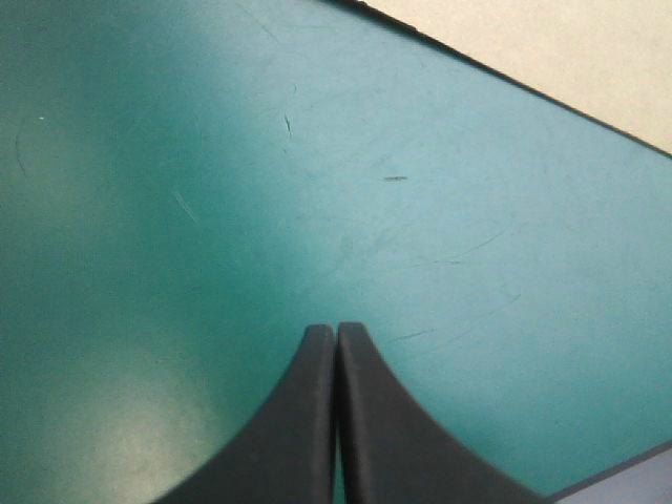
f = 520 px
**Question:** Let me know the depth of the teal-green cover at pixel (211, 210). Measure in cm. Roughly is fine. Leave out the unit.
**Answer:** 22

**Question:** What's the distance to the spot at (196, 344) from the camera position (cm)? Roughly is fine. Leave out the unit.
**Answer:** 21

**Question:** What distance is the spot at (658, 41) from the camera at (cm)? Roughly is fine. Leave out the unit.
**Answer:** 22

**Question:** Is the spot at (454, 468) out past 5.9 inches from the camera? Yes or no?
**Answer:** no

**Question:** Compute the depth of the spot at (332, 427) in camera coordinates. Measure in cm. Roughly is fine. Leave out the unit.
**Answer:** 9

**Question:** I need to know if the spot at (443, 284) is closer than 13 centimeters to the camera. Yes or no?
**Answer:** no

